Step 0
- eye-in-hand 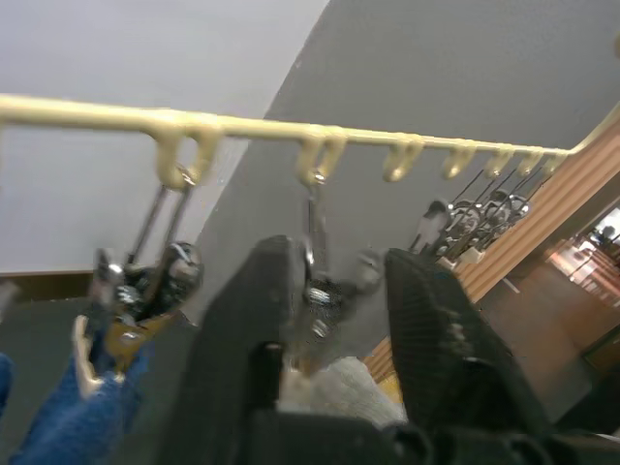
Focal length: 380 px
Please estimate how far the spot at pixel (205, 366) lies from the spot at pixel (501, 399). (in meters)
0.049 m
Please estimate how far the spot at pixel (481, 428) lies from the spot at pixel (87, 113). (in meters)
0.119 m
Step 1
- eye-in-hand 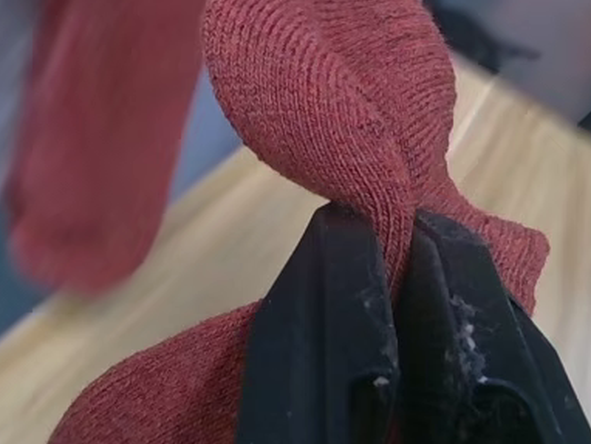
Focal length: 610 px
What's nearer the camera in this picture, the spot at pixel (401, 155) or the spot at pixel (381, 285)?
The spot at pixel (381, 285)
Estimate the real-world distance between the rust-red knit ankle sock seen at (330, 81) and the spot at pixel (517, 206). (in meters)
0.286 m
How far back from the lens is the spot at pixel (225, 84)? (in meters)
0.093 m
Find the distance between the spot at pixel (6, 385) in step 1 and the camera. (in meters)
0.232 m
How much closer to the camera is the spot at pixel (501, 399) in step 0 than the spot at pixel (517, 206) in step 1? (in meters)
0.282 m
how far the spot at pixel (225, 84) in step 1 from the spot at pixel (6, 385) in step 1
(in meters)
0.188 m
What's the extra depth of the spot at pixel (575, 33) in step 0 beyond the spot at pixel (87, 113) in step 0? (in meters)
0.461 m
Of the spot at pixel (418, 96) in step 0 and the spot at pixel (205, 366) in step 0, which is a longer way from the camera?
The spot at pixel (418, 96) in step 0
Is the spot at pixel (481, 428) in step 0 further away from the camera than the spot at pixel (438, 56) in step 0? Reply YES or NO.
NO
